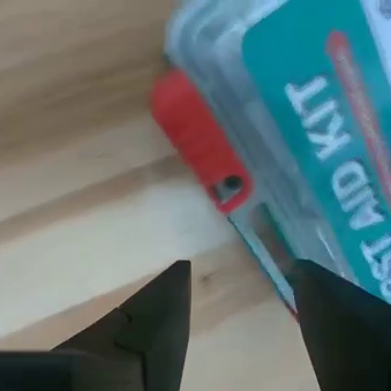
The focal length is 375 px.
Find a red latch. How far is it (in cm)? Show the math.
Position in the image: (201, 137)
Endpoints: (180, 154), (220, 127)
Size in pixels = sqrt((220 - 180)**2 + (154 - 127)**2) = 48 px
Real size ~ 1.4 cm
Depth = focal length * real size / size in pixels = 375 * 1.4 / 48 = 10.9 cm
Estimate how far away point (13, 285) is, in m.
0.141
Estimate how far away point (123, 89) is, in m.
0.127
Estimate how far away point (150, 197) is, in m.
0.144
